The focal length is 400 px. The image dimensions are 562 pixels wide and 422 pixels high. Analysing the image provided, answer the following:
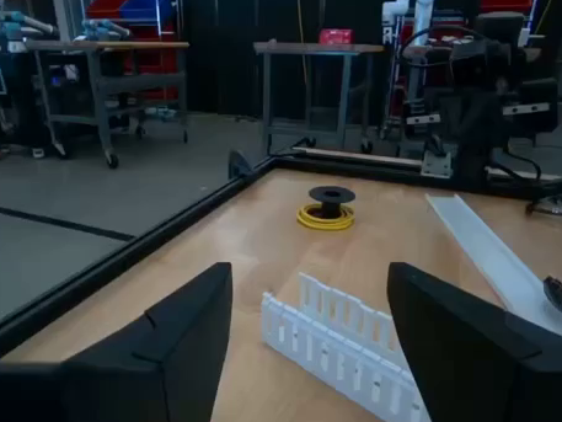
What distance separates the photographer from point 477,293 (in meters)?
0.415

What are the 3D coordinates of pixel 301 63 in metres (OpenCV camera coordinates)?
(0.189, -1.340, 3.615)

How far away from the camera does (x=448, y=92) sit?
0.540m

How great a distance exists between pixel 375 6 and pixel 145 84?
2354mm

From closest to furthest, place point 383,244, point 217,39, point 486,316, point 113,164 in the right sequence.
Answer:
1. point 486,316
2. point 383,244
3. point 113,164
4. point 217,39

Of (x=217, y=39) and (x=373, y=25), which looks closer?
(x=373, y=25)

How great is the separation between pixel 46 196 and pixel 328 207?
2.600 meters

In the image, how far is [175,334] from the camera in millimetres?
66

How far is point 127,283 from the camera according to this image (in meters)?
0.421

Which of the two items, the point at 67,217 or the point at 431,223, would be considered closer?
the point at 431,223

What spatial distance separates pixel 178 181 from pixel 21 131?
1.677 metres

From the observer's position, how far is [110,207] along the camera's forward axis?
8.025 ft

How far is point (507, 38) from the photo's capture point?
53.4 centimetres

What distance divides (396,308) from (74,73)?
3.820 meters

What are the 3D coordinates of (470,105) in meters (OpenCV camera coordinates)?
(0.248, -0.138, 0.520)

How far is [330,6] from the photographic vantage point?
13.421ft

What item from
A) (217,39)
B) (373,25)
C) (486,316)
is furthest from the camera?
(217,39)

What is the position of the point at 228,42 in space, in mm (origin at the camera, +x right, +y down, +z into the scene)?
(-616, -1956, 4612)

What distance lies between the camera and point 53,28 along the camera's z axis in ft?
11.190

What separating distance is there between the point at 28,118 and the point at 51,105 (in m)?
0.266

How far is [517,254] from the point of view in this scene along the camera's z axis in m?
0.494

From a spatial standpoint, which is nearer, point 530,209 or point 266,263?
point 266,263

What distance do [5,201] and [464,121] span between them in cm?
284.4
